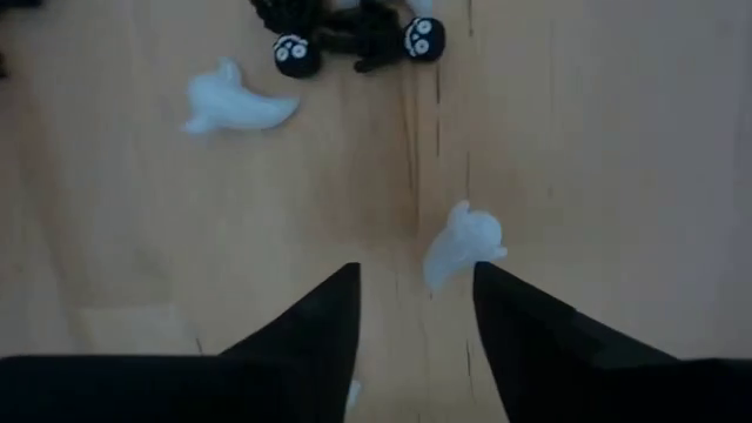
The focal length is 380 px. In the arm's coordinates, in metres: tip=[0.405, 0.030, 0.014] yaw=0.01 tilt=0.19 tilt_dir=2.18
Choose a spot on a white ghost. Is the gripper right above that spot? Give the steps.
White ghost: at (461, 244)
Spot straight below the gripper: (416, 258)
Error right in the picture ≈ 0.015 m
Error up in the picture ≈ 0.005 m
Picture right, in the arm's axes = (cos(yaw), sin(yaw)) = (cos(0.01), sin(0.01)) = (1.000, 0.010)
Picture up, in the arm's axes = (-sin(yaw), cos(yaw)) = (-0.010, 1.000)
Move = error right * picture right + error up * picture up = 0.015 * (1.000, 0.010) + 0.005 * (-0.010, 1.000) = (0.015, 0.005) m
New position = tip + move = (0.405, 0.030) + (0.015, 0.005) = (0.420, 0.035) m
Length of the move = sqrt(0.015^2 + 0.005^2) = 0.016 m
Lined up (within 0.02 m)? 0.016 < 0.02, so yes
